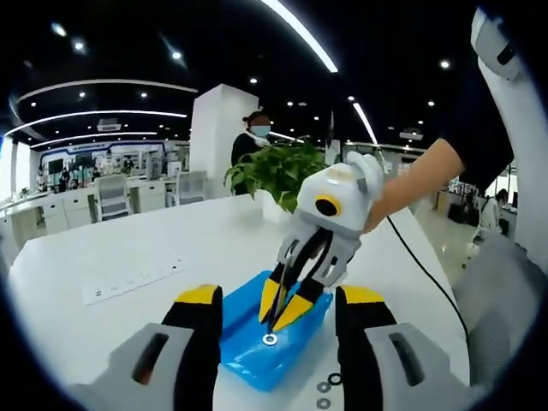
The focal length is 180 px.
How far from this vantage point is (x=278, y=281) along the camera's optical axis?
0.178 m

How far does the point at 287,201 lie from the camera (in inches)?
24.46

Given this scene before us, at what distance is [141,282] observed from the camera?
267 millimetres

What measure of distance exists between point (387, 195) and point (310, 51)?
3.059 m

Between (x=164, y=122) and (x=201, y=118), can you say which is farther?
(x=164, y=122)

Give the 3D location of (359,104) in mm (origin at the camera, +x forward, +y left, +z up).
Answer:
(3547, -1965, 2464)

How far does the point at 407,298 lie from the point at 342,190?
29.0 centimetres

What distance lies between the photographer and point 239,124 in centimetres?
328.1

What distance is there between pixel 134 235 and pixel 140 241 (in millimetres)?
77

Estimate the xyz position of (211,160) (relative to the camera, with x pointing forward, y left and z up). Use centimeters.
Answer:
(304.4, 118.7, 82.1)

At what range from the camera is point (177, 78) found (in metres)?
2.509

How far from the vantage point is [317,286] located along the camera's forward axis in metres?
0.163

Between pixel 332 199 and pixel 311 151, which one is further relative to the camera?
pixel 311 151

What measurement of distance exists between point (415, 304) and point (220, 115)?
3525 mm

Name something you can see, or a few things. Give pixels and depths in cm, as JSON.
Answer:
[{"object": "washer", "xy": [269, 339], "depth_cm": 19.5}]

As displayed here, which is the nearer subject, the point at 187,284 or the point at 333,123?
the point at 187,284

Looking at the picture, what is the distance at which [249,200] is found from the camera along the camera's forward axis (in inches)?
43.99

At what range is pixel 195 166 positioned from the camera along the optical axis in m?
3.372
